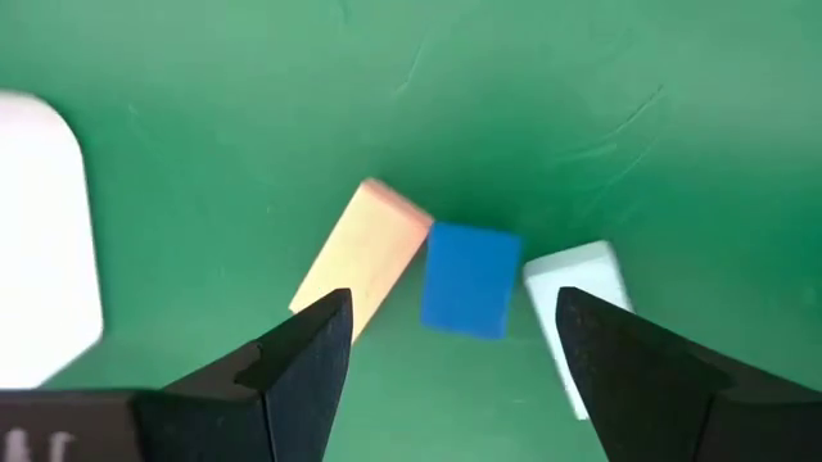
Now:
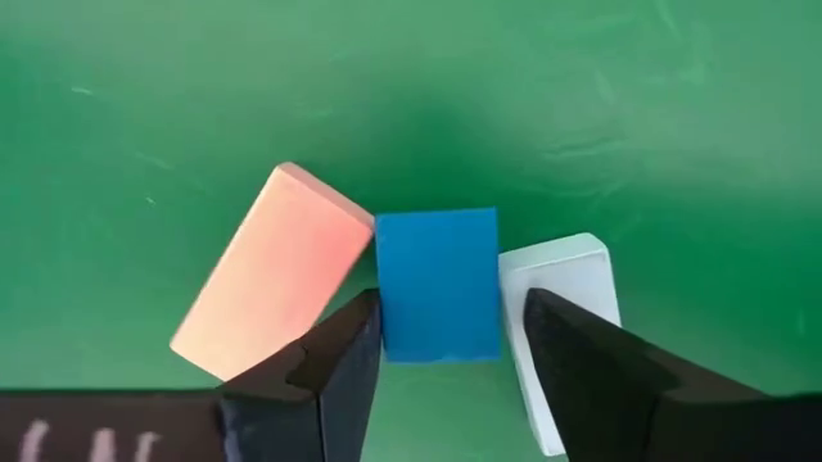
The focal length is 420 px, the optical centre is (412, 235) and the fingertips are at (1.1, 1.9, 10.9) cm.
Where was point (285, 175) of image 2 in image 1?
[367, 190]
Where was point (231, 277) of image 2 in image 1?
[328, 264]
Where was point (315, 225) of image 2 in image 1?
[386, 230]
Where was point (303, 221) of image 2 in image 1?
[377, 227]
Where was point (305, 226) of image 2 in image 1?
[379, 231]
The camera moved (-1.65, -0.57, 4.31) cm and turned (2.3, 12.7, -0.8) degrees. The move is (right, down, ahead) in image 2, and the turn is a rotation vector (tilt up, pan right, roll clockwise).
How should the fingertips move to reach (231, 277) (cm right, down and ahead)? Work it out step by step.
Same point in image 1: (328, 264)
Lens distortion: small
Corrected for the turn = (328, 264) rotated by (-2.3, -12.7, 0.8) degrees = (224, 282)
Shift in x = 224 - 231 = -7 px, too small to triangulate
Depth by eye ≈ 10.2 cm
Right of the camera = (x - centre x) × depth / focal length = (231 - 412) × 10.2 / 420 = -4.4 cm
Down from the camera = (y - centre y) × depth / focal length = (277 - 235) × 10.2 / 420 = 1.0 cm
From the fingertips = (right, down, depth) - fingertips = (-4.4, 1.0, 10.2) - (1.1, 1.9, 10.9) = (-5.5, -0.9, -0.7) cm
Between the fingers? no
